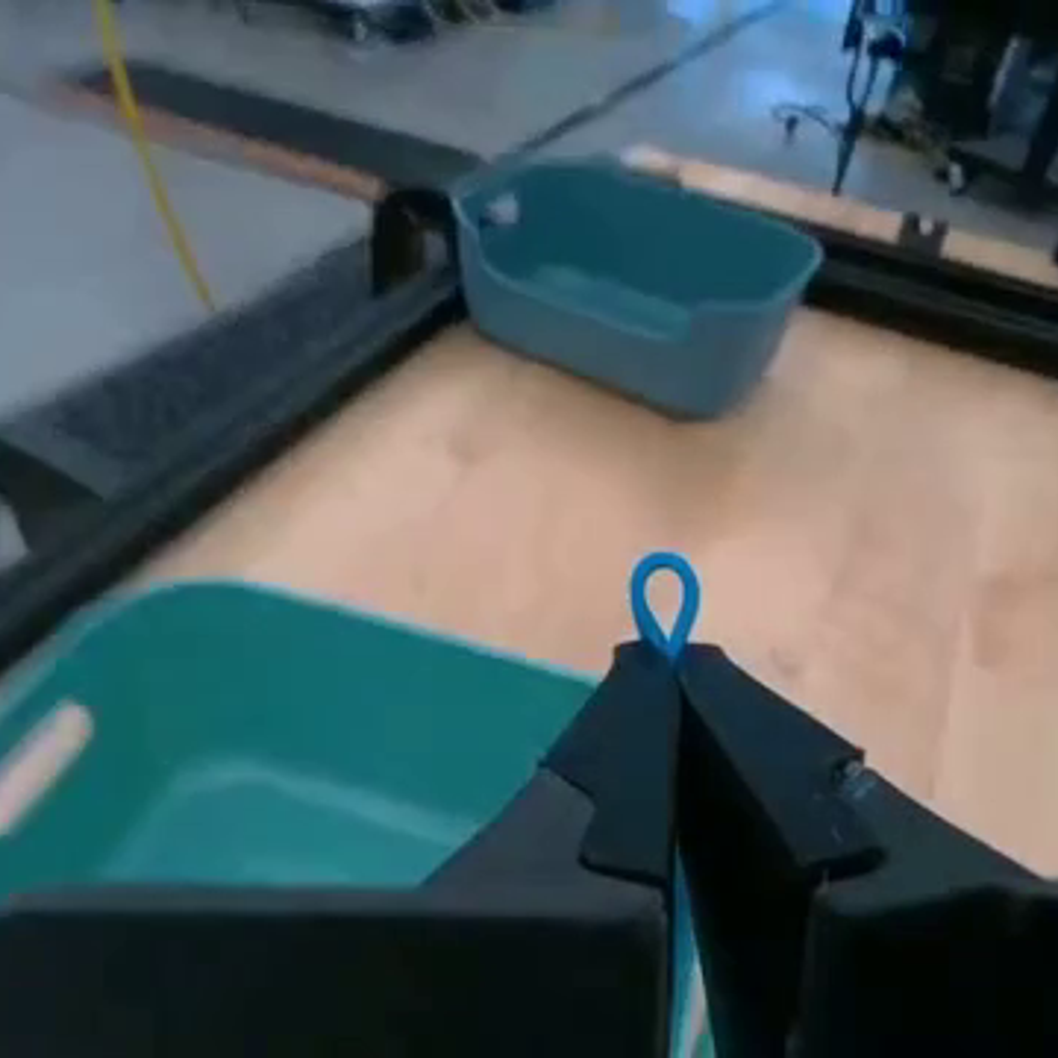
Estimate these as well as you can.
(1) What's the depth to the corner teal basket seen at [636, 280]?
Solution: about 489 millimetres
(2) Determine whether the corner teal basket seen at [636, 280] is narrower than 200 millimetres. (Y/N)
Solution: Y
